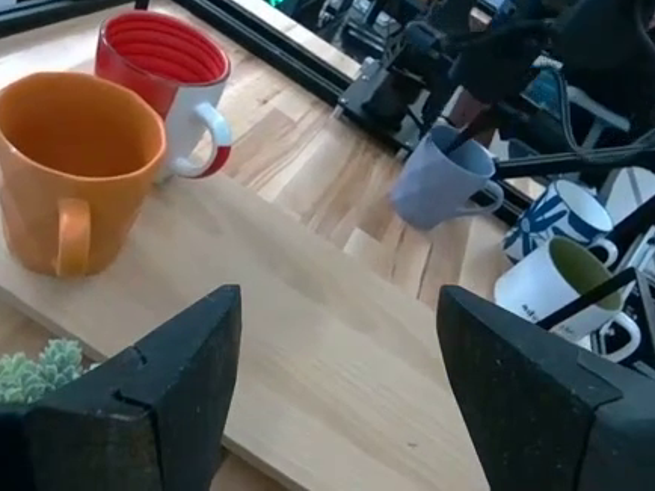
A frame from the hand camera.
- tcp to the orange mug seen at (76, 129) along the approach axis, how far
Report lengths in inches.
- The orange mug seen at (76, 129) is 7.8in ahead.
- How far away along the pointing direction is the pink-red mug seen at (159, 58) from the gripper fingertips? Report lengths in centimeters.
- About 28.8cm along the axis.
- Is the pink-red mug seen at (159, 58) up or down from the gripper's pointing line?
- For pointing at the pink-red mug seen at (159, 58), the required vertical shift in the end effector's frame is up.
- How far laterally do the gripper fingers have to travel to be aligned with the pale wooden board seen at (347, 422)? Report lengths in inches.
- Roughly 0.8in right.
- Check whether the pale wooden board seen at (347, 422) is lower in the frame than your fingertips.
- Yes.
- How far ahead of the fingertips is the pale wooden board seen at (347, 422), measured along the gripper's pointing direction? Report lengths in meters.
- The pale wooden board seen at (347, 422) is 0.159m ahead.
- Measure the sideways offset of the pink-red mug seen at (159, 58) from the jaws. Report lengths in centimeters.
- Something like 11.8cm left.
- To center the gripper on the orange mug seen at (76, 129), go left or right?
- Should be left.
